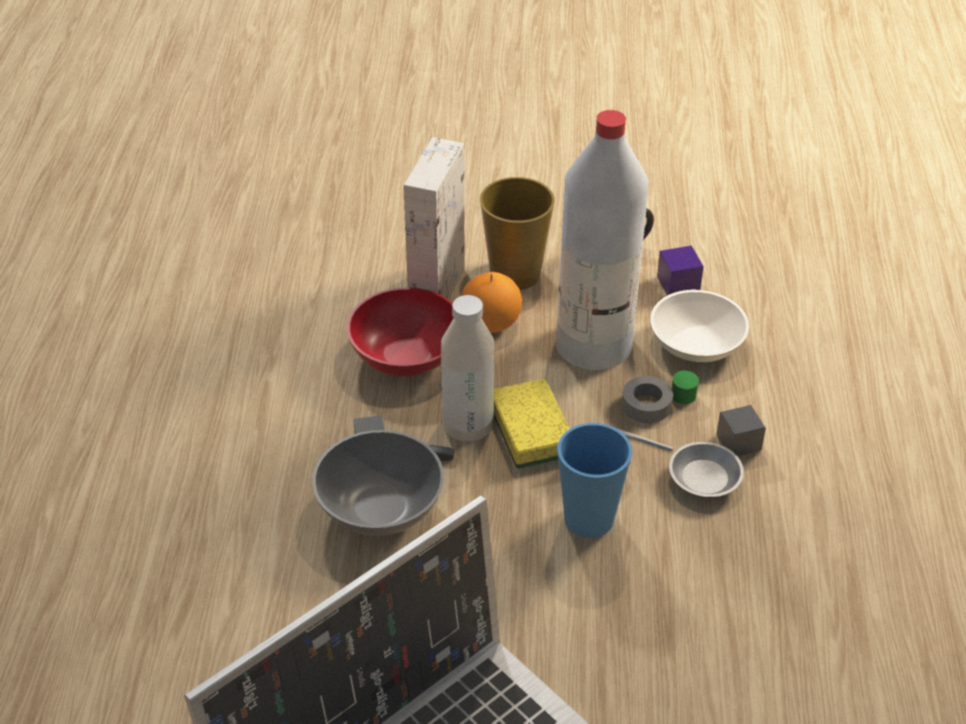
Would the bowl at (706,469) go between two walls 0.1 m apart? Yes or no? Yes.
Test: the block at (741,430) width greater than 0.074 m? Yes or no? No.
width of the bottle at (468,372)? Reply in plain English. I'd estimate 0.05 m.
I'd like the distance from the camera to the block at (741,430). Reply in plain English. It's 1.56 m away.
